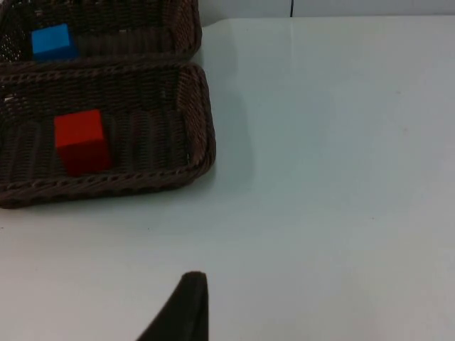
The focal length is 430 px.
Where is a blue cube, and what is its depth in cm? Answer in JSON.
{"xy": [52, 42], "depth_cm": 58.3}
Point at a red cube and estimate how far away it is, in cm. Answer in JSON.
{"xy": [81, 142], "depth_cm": 46.8}
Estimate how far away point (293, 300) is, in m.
0.41
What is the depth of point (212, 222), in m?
0.47
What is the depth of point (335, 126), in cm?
56.1
